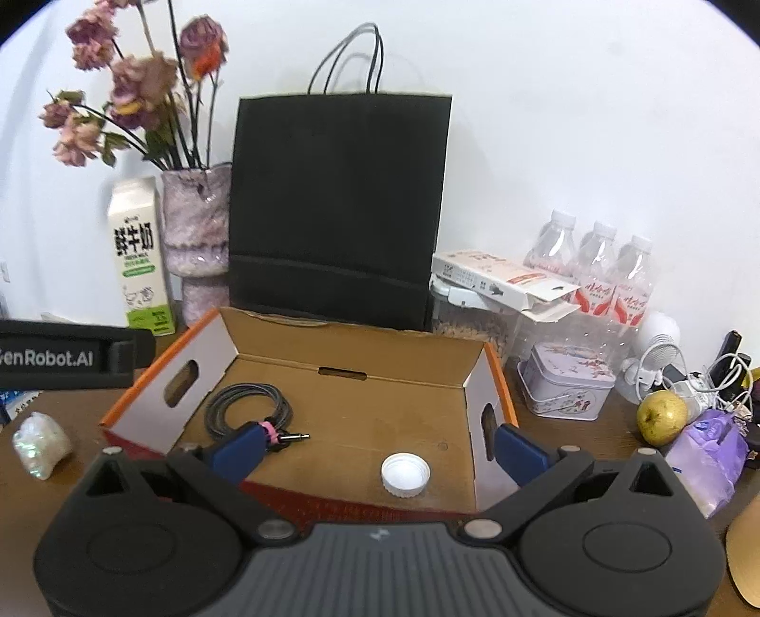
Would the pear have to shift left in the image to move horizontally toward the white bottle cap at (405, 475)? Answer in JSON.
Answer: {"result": "yes"}
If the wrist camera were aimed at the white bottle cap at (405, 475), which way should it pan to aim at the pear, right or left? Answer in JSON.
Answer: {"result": "right"}
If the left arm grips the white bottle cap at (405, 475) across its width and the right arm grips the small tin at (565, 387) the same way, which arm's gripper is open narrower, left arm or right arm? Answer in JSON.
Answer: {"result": "left arm"}
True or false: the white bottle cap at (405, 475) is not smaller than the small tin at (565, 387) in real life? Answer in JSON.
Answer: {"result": "false"}
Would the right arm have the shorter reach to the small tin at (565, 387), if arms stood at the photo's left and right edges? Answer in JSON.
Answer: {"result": "yes"}
